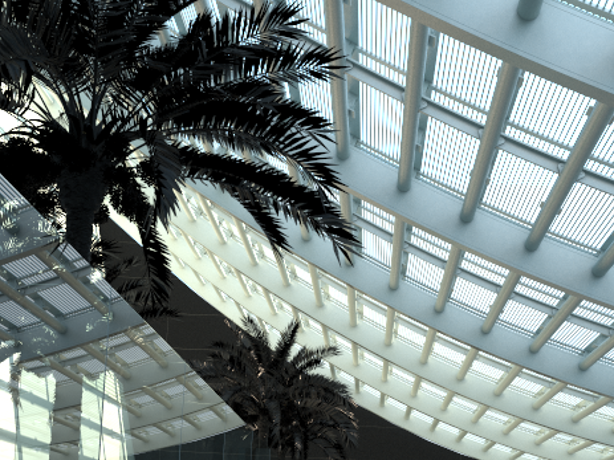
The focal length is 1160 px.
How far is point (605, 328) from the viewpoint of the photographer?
18.8m

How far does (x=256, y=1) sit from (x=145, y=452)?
21.2ft

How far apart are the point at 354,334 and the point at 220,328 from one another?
1387 centimetres

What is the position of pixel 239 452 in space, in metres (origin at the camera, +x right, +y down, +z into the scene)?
(-0.81, 2.66, 13.67)

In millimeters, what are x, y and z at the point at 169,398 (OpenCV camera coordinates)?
(-1071, 1299, 8881)

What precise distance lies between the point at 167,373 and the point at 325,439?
95.3 feet

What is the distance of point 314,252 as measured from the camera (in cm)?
2239

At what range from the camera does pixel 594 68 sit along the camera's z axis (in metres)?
10.1

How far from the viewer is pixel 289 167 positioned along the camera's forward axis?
1835 cm

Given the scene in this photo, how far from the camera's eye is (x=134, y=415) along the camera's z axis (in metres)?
7.60

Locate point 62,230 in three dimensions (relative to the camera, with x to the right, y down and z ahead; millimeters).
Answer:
(-7584, 19, 36214)

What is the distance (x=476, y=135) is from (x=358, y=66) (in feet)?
5.09

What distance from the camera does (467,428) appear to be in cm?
3331

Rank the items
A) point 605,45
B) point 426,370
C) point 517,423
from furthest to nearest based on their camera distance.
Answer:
1. point 517,423
2. point 426,370
3. point 605,45

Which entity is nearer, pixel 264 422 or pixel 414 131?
pixel 414 131

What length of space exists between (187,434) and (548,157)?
5620 mm

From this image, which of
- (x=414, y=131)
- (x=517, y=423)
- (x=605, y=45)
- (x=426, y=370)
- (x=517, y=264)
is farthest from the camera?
(x=517, y=423)

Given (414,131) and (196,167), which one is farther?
(414,131)

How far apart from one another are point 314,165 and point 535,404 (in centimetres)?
1818

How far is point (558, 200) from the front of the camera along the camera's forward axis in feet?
45.1

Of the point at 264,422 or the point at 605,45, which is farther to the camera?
the point at 264,422

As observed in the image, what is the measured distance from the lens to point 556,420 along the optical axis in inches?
1073

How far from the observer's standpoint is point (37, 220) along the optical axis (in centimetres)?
541
